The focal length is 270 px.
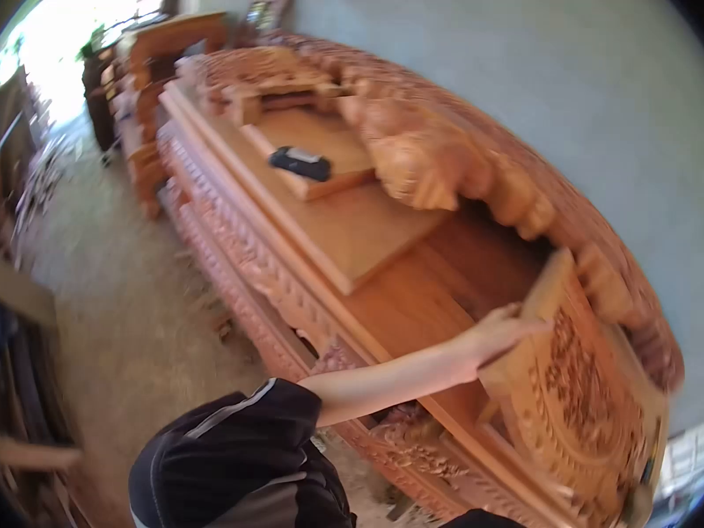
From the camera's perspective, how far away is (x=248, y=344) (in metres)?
1.565

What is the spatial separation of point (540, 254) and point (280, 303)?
0.643m

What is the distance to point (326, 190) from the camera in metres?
0.443

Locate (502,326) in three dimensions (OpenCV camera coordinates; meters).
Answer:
(0.176, 0.073, 0.275)

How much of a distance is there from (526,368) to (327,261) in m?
0.313

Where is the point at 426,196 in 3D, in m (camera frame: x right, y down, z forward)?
(0.111, -0.101, 0.385)

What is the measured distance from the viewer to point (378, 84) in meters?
0.549

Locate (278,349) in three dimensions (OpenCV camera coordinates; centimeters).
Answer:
(-24.0, 27.9, 83.0)

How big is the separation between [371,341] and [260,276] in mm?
305

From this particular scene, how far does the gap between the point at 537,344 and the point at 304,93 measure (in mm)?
697

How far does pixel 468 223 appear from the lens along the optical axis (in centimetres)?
55.9

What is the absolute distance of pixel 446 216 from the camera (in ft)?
1.824

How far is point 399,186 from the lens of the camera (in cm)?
40.0

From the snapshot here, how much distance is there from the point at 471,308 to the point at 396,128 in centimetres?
36.0

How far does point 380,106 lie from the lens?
0.451 meters

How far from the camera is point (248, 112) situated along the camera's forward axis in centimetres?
46.1

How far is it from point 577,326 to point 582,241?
198 mm

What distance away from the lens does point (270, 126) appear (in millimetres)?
544
